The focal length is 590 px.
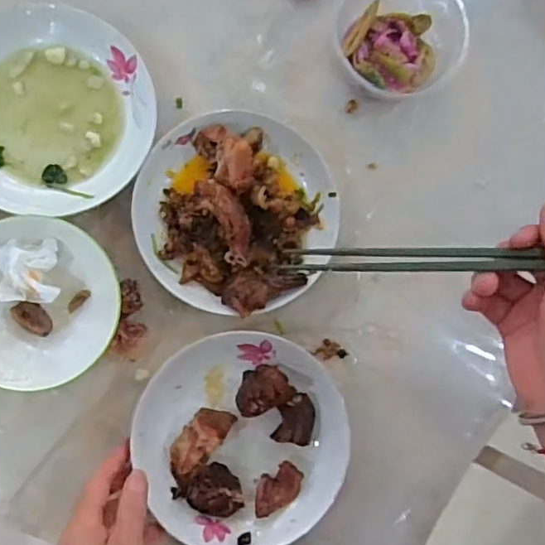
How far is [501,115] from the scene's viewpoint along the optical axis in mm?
556

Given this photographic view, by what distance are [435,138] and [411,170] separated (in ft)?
0.128

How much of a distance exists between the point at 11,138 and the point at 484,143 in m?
0.417

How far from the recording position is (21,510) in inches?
18.41

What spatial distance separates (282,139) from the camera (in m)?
0.495

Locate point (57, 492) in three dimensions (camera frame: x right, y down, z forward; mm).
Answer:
(-172, 176, 472)

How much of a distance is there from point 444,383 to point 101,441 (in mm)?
298

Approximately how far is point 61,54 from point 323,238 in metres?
0.265

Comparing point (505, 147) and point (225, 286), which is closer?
point (225, 286)

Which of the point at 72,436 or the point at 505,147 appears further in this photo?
the point at 505,147

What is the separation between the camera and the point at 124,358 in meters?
0.482

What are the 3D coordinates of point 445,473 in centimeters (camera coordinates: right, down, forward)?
(15.1, 17.6, 53.5)

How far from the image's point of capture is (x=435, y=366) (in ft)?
1.744

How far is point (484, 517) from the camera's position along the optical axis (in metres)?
1.265

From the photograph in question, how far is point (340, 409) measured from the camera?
1.607 feet

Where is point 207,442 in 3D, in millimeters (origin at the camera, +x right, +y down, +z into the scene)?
(-51, 133, 467)

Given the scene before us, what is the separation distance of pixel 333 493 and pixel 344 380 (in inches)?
3.58

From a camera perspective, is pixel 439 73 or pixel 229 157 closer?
pixel 229 157

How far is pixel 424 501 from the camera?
1.751ft

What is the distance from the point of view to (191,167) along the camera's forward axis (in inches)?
19.47

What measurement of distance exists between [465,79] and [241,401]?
1.159 feet
